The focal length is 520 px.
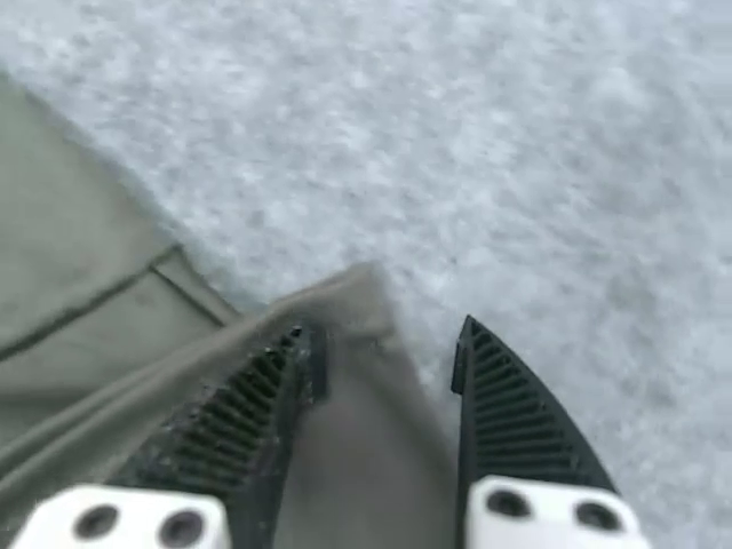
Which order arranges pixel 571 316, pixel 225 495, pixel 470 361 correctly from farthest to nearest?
pixel 571 316 > pixel 470 361 > pixel 225 495

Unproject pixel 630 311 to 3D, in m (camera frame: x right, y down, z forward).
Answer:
(0.075, 0.012, 0.145)

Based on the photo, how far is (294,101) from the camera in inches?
5.09

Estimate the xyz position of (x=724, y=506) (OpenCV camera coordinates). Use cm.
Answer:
(11.7, 7.7, 16.5)

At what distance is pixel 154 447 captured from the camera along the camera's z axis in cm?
8.8

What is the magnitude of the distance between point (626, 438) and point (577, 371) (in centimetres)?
2.8

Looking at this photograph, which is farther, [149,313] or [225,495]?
[149,313]

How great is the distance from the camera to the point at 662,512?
16.1 centimetres

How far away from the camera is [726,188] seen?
14.3 cm

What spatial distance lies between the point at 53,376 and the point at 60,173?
46 millimetres

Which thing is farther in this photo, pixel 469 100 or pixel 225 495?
pixel 469 100

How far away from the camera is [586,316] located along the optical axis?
0.144m

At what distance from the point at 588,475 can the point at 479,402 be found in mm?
24

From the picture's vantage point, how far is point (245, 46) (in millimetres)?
126

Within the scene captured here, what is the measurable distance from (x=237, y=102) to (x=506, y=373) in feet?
0.293

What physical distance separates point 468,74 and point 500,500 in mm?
99

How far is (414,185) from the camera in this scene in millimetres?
135

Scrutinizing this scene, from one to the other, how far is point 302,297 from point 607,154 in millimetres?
88

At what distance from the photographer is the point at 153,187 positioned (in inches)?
5.03

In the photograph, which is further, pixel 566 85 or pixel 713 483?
pixel 713 483

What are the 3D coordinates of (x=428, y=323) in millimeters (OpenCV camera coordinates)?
(19, 15, 141)

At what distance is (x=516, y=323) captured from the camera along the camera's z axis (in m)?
0.142

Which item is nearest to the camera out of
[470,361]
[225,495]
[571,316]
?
[225,495]
